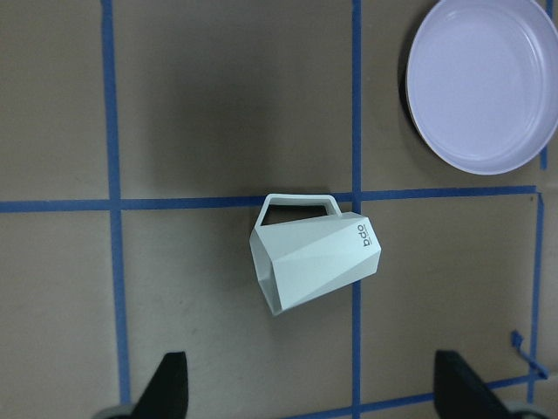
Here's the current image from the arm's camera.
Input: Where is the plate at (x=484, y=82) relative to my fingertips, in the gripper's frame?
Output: 8.4 inches to the right, 6.7 inches up, 12.0 inches forward.
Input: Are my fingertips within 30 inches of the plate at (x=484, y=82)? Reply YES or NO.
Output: YES.
